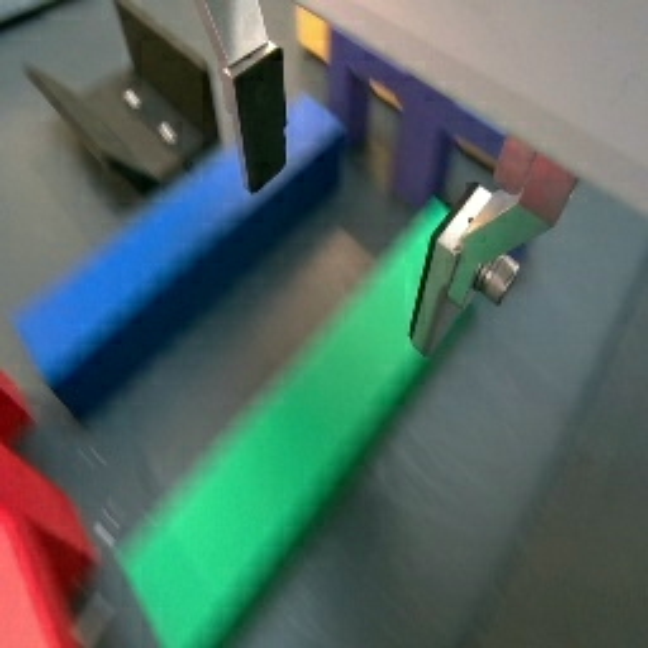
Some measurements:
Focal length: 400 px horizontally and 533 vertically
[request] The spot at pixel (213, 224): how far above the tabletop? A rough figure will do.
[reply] 0.04 metres
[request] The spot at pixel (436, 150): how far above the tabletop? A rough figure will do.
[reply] 0.04 metres
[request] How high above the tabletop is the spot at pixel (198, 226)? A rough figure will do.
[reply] 0.04 metres
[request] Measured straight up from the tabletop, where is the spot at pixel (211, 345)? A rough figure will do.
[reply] 0.00 metres
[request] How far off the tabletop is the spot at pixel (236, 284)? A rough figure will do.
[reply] 0.00 metres
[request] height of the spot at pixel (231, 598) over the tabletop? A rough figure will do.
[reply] 0.04 metres
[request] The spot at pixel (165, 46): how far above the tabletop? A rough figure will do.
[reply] 0.04 metres
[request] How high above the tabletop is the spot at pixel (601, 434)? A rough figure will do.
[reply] 0.02 metres
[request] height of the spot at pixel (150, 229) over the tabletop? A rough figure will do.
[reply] 0.04 metres
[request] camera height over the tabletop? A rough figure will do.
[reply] 0.19 metres
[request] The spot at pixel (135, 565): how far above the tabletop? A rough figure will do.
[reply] 0.04 metres
